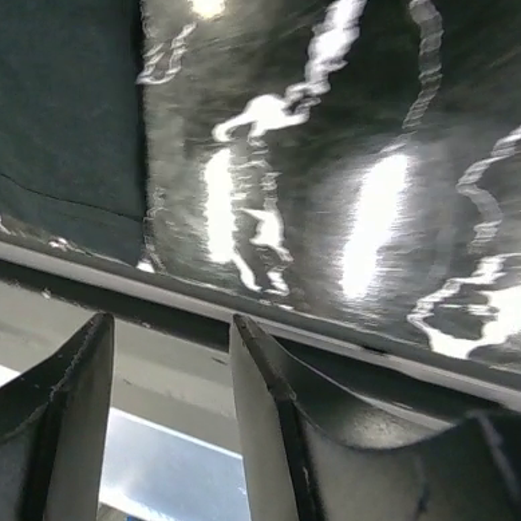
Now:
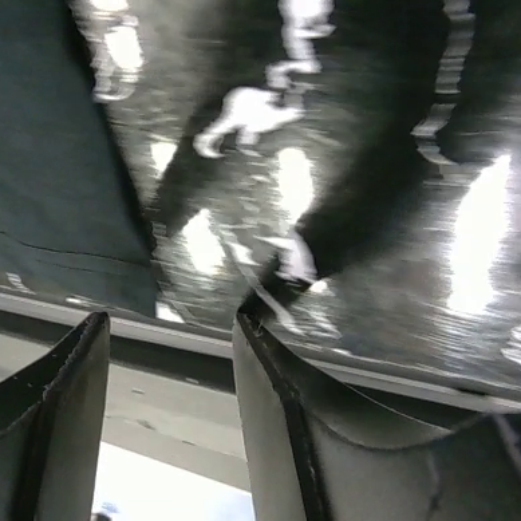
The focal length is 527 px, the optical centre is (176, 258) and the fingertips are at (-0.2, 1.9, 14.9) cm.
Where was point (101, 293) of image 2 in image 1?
[88, 240]
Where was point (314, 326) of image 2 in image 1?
[269, 284]
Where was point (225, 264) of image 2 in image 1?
[209, 227]
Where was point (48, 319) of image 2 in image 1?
[15, 261]
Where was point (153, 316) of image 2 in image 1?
[129, 265]
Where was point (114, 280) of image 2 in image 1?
[105, 230]
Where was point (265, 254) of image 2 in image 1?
[245, 222]
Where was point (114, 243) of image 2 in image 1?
[115, 198]
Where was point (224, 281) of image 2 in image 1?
[204, 241]
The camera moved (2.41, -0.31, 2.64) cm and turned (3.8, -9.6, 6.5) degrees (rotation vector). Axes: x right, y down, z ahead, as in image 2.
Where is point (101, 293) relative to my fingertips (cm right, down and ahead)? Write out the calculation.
Match in image 1: (88, 240)
Lens distortion: small
Corrected for the turn = (88, 240) rotated by (-3.8, 9.6, -6.5) degrees = (177, 280)
Shift in x = 177 - 101 = 76 px
Pixels from centre = 177 - 176 = 1 px
Depth = (focal length × move right - pixels from centre × move ahead) / shift = (527 × 2.41 - 1 × 2.64) / 76 = (1270.07 - 2.64) / 76 = 1267.43 / 76 = 16.7 cm
Right of the camera = (x - centre x) × depth / focal length = (101 - 176) × 16.7 / 527 = -2.4 cm
Down from the camera = (y - centre y) × depth / focal length = (293 - 258) × 16.7 / 527 = 1.1 cm
From the fingertips = (right, down, depth) - fingertips = (-2.4, 1.1, 16.7) - (-0.2, 1.9, 14.9) = (-2.2, -0.8, 1.8) cm
Would closing now pinch that exact spot? no
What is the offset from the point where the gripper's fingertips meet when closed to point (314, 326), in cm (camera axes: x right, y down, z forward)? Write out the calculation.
Match in image 1: (269, 284)
Lens distortion: small
Corrected for the turn = (269, 284) rotated by (-3.8, 9.6, -6.5) degrees = (369, 305)
Shift in x = 369 - 314 = 55 px
Pixels from centre = 369 - 176 = 193 px
Depth = (focal length × move right - pixels from centre × move ahead) / shift = (527 × 2.41 - 193 × 2.64) / 55 = (1270.07 - 509.52) / 55 = 760.55 / 55 = 13.8 cm
Right of the camera = (x - centre x) × depth / focal length = (314 - 176) × 13.8 / 527 = 3.6 cm
Down from the camera = (y - centre y) × depth / focal length = (326 - 258) × 13.8 / 527 = 1.8 cm
From the fingertips = (right, down, depth) - fingertips = (3.6, 1.8, 13.8) - (-0.2, 1.9, 14.9) = (3.8, -0.1, -1.1) cm
Would closing now pinch that exact spot? maybe
